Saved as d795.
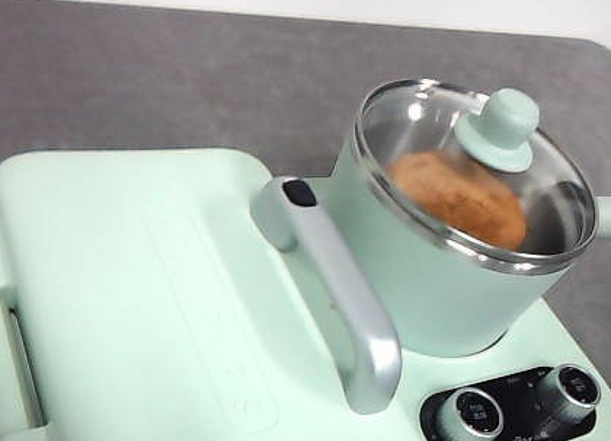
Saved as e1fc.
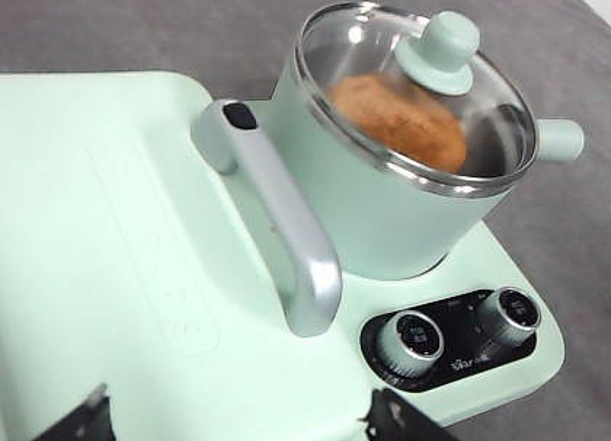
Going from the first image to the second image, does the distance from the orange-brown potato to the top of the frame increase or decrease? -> Decrease.
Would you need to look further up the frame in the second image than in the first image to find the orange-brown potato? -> Yes.
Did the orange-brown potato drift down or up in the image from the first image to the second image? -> Up.
